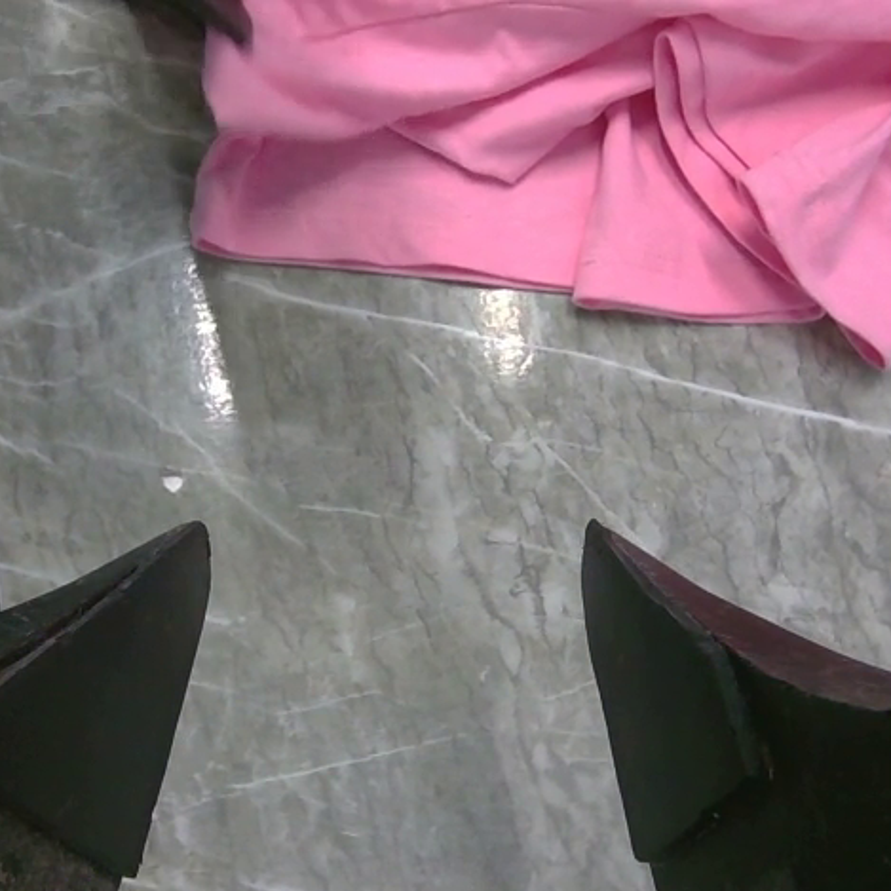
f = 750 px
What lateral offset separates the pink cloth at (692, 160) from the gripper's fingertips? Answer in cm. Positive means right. 10.7
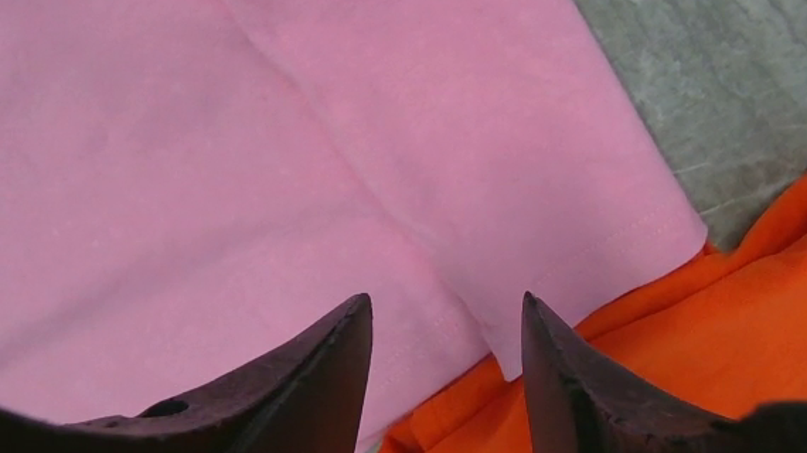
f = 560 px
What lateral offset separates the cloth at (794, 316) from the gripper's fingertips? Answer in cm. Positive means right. 11.6
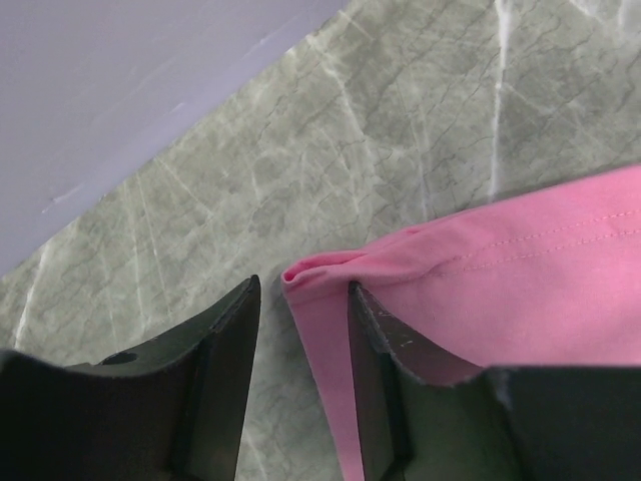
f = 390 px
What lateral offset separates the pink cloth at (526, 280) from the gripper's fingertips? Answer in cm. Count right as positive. 7.8
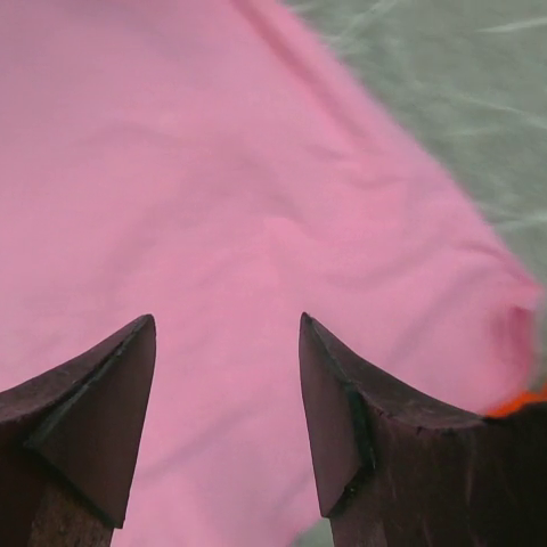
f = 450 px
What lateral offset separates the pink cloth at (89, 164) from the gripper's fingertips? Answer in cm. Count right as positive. -10.8
